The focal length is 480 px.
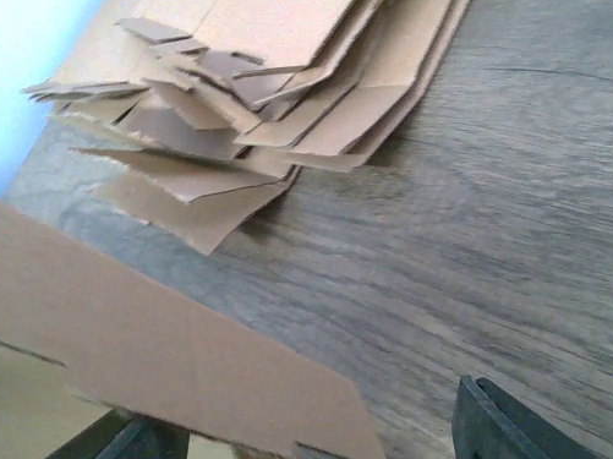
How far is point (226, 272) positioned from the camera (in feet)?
0.919

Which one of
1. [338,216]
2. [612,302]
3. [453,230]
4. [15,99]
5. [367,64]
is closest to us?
[612,302]

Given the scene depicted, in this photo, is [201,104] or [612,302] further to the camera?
[201,104]

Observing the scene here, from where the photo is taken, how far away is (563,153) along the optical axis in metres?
0.187

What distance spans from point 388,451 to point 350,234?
100 mm

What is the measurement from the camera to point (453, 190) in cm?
21.1

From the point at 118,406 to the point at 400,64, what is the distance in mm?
226

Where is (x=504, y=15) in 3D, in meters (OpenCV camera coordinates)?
(0.099, -0.107, 0.236)

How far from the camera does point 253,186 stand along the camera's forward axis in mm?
266

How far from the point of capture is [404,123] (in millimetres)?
245

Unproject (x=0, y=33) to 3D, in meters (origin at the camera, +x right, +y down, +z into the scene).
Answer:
(-0.399, -0.255, 0.625)

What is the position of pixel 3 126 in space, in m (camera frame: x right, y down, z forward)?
(-0.409, -0.139, 0.646)

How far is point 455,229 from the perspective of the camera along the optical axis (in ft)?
0.662

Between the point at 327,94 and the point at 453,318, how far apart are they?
0.484 feet

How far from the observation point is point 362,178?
0.811 feet

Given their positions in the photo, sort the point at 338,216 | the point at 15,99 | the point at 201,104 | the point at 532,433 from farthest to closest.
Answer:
the point at 15,99 > the point at 201,104 > the point at 338,216 > the point at 532,433

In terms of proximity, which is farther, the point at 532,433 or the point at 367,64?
the point at 367,64

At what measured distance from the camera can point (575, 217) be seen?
174 mm

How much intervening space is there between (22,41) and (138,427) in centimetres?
72.6

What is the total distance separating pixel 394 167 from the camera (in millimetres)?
237

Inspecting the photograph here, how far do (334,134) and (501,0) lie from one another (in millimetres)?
109

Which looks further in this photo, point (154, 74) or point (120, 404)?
point (154, 74)

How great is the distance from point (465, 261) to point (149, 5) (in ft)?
1.469
